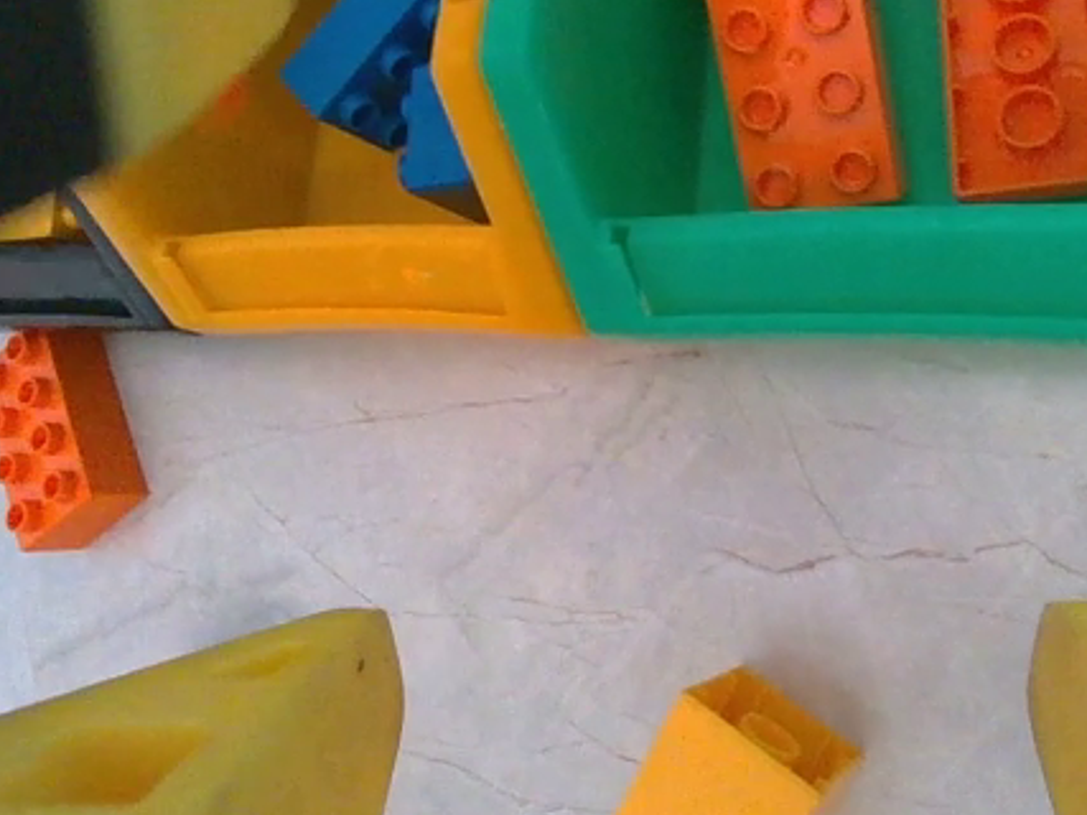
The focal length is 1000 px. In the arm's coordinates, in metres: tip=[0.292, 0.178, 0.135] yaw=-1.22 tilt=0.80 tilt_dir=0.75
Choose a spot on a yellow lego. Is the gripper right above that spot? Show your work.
Yellow lego: pixel (721, 790)
Spot straight below the gripper: (937, 596)
Gap right in the image ≈ -0.037 m
Gap up in the image ≈ -0.033 m
Image right, in the arm's axes = (cos(yaw), sin(yaw)) = (cos(-1.22), sin(-1.22)) = (0.344, -0.939)
Image up, in the arm's axes = (-sin(yaw), cos(yaw)) = (0.939, 0.344)
Move = gap right · image right + gap up · image up = -0.037 · (0.344, -0.939) + (-0.033) · (0.939, 0.344) = (-0.044, 0.023) m
Goal = tip + move = (0.292, 0.178) + (-0.044, 0.023) = (0.248, 0.201) m
Distance to move = √((-0.044)² + 0.023²) = 0.050 m
Lined up (within 0.02 m)? 0.050 ≥ 0.02, so no
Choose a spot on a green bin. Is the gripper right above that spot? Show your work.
Green bin: pixel (874, 283)
Spot straight below the gripper: (937, 596)
Gap right in the image ≈ -0.001 m
Gap up in the image ≈ 0.056 m
Image right, in the arm's axes = (cos(yaw), sin(yaw)) = (cos(-1.22), sin(-1.22)) = (0.344, -0.939)
Image up, in the arm's axes = (-sin(yaw), cos(yaw)) = (0.939, 0.344)
Move = gap right · image right + gap up · image up = -0.001 · (0.344, -0.939) + 0.056 · (0.939, 0.344) = (0.052, 0.020) m
Goal = tip + move = (0.292, 0.178) + (0.052, 0.020) = (0.344, 0.198) m
Distance to move = √(0.052² + 0.020²) = 0.056 m
Lined up (within 0.02 m)? 0.056 ≥ 0.02, so no
